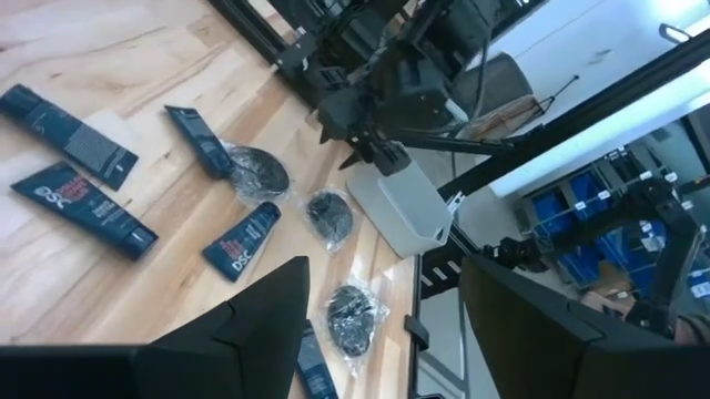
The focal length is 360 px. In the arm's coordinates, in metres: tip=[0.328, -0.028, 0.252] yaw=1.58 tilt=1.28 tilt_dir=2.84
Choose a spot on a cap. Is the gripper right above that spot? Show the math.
Cap: pixel (139, 239)
Going straight down, the gripper lands: below the picture
Offset right in the picture ≈ -0.034 m
Offset up in the picture ≈ 0.126 m
Picture right, in the arm's axes = (cos(yaw), sin(yaw)) = (cos(1.58), sin(1.58)) = (-0.009, 1.000)
Picture up, in the arm's axes = (-sin(yaw), cos(yaw)) = (-1.000, -0.009)
Move = offset right × picture right + offset up × picture up = -0.034 × (-0.009, 1.000) + 0.126 × (-1.000, -0.009) = (-0.126, -0.035) m
Goal = tip + move = (0.328, -0.028) + (-0.126, -0.035) = (0.202, -0.063) m
Length of the move = √((-0.126)² + (-0.035)²) = 0.131 m
Lined up (within 0.02 m)? 0.131 ≥ 0.02, so no
